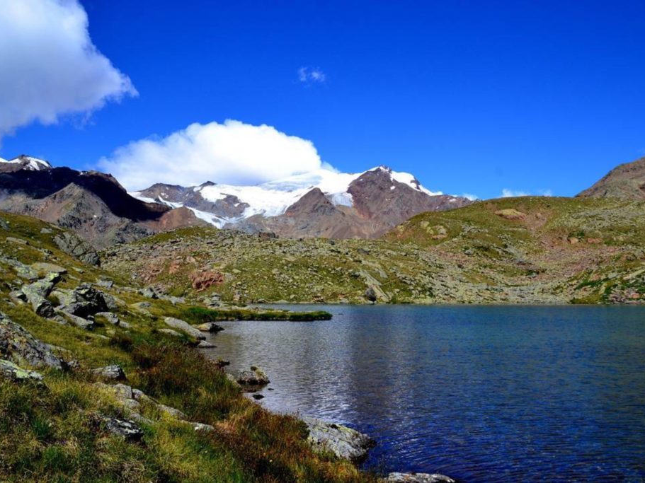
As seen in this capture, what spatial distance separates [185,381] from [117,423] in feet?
42.5

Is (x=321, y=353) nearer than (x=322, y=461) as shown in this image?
No

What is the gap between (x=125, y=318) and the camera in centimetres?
4936

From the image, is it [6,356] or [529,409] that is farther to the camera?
[529,409]

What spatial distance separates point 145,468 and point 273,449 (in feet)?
22.5

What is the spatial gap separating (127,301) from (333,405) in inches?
1761

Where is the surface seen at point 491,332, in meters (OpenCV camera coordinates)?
(25.64, 13.81, 69.70)

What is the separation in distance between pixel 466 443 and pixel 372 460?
5.41 m

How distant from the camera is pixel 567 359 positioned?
45563 millimetres

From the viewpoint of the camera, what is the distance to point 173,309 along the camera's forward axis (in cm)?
7757

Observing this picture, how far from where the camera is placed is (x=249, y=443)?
54.2ft

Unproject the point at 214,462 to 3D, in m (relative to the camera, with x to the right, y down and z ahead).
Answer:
(-3.03, 6.21, 13.05)

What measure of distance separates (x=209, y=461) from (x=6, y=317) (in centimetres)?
1045

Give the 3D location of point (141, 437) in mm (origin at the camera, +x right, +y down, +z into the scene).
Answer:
(-4800, 5208, 12415)

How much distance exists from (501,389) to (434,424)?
10.3 m

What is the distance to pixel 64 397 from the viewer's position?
40.8 feet

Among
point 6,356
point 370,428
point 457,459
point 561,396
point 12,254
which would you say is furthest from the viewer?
point 12,254

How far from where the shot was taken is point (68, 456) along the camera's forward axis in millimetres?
10246

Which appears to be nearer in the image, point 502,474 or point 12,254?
point 502,474

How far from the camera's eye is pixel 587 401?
3052cm

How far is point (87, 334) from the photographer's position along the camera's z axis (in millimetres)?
32357

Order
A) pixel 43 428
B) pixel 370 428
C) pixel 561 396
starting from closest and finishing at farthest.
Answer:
pixel 43 428, pixel 370 428, pixel 561 396

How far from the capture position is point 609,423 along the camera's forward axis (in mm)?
25996
